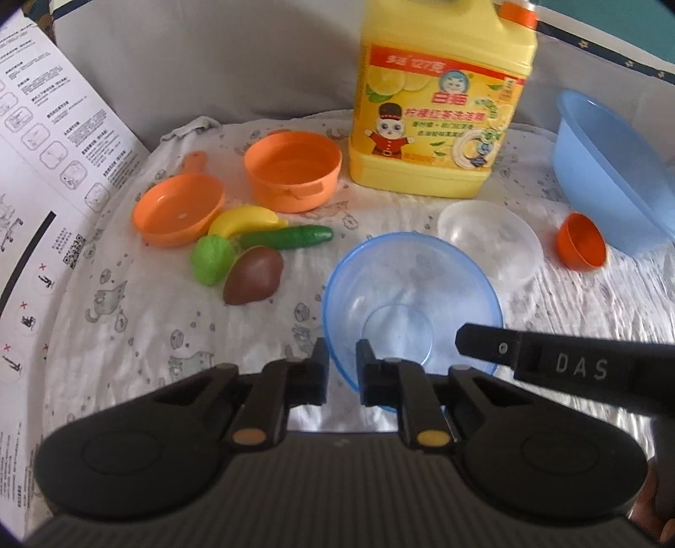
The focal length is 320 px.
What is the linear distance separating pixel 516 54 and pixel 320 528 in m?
0.30

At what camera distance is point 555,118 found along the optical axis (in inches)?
13.96

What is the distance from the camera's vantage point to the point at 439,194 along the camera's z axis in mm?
301

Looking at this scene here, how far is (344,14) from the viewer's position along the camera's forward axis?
10.93 inches

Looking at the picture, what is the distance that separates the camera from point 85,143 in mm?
297

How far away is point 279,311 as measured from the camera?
8.86 inches

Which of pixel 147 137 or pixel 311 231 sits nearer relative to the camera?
pixel 311 231

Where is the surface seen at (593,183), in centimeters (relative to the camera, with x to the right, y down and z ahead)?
(29.0, -10.0, 26.1)

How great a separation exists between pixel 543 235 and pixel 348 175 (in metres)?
0.22

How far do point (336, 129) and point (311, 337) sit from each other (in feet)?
0.83

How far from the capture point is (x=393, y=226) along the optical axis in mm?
276

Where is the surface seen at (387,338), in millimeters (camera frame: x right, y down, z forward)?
(26, 37, 168)

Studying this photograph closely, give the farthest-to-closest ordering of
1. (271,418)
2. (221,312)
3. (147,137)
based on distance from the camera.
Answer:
(147,137) > (221,312) > (271,418)

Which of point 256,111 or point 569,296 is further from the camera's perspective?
point 256,111

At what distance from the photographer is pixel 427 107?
230mm

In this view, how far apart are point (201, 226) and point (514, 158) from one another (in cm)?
37.2

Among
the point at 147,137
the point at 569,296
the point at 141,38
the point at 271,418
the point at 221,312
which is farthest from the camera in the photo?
the point at 147,137

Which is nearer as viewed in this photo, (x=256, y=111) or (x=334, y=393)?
(x=334, y=393)

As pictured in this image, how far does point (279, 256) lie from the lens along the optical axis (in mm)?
239

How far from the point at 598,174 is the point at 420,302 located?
0.913 ft

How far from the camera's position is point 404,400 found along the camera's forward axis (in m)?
0.08

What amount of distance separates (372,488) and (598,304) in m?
0.33

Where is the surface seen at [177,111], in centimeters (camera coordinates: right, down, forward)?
(-24.0, -23.4, 37.3)
